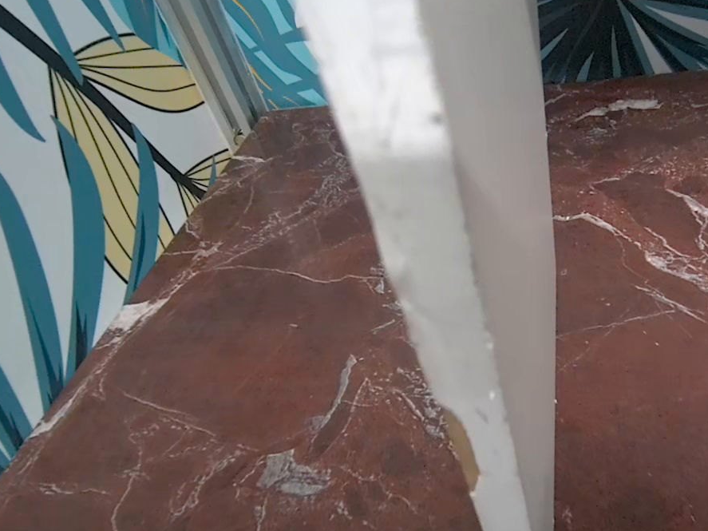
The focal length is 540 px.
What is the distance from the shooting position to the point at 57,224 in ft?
1.249

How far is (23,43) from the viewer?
0.367 m

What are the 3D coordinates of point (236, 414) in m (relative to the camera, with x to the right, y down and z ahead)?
(-0.050, 0.063, 0.256)

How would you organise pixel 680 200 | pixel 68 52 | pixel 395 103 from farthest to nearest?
pixel 68 52, pixel 680 200, pixel 395 103

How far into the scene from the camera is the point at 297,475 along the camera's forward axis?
223 millimetres

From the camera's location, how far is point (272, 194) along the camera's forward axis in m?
0.380

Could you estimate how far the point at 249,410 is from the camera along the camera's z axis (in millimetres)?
255

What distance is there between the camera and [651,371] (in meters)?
0.197

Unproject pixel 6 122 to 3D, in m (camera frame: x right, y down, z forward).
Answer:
(-0.189, -0.074, 0.357)

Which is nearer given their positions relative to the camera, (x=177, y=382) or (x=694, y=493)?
(x=694, y=493)

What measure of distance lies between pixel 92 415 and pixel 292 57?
310 mm

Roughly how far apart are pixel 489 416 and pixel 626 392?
5.81 inches

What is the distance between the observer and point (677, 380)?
0.625ft

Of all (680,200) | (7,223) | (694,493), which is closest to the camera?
(694,493)

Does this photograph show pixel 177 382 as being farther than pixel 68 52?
No

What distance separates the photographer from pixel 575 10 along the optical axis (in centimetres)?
37.3

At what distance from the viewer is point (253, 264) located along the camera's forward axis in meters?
0.332

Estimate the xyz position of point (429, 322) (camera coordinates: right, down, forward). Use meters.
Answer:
(0.010, 0.007, 0.068)

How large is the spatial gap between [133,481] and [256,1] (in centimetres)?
35.0

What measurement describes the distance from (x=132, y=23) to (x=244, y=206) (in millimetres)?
164

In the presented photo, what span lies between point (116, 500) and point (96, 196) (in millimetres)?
220

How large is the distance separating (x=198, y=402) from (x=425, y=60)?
24.7 cm

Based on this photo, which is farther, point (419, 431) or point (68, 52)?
point (68, 52)
